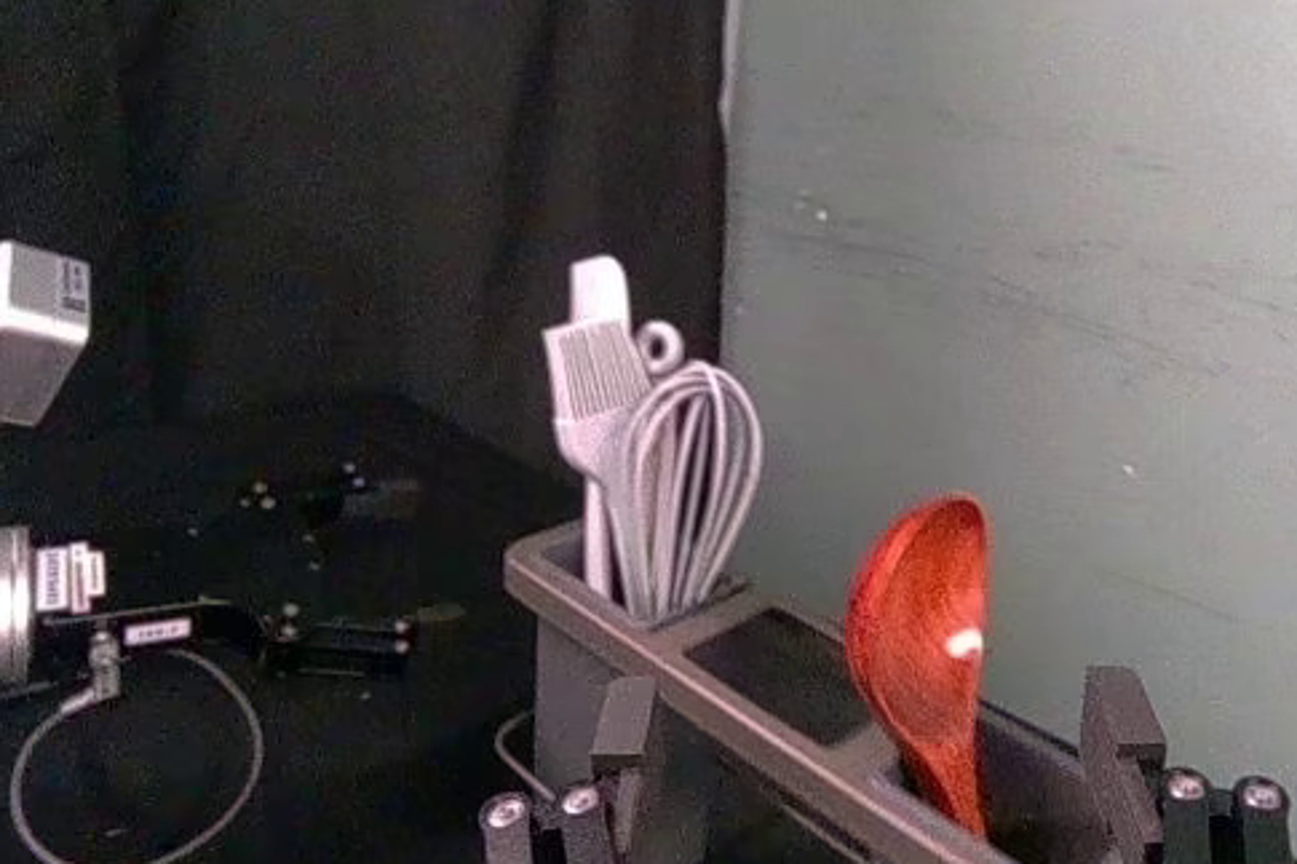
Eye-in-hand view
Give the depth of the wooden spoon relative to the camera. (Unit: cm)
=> The camera is 28.4 cm from the wooden spoon.
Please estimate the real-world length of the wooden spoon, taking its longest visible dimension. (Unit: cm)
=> It comes to about 7.5 cm.
